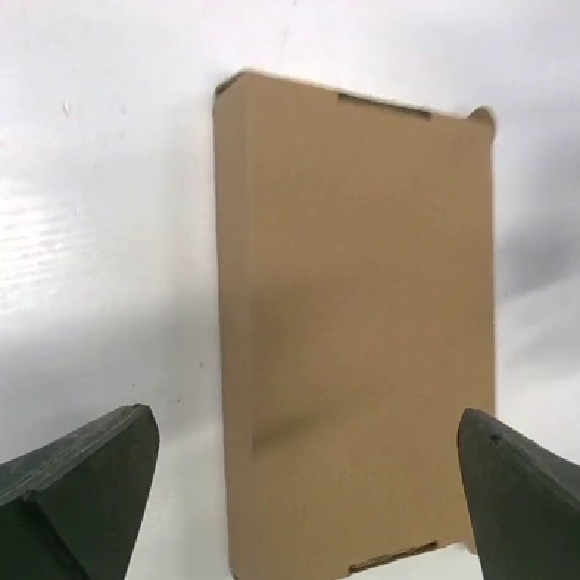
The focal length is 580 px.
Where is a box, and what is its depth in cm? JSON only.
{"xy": [354, 200], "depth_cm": 23.6}
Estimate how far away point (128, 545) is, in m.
0.131
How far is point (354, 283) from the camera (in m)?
0.238
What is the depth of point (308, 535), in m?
0.231
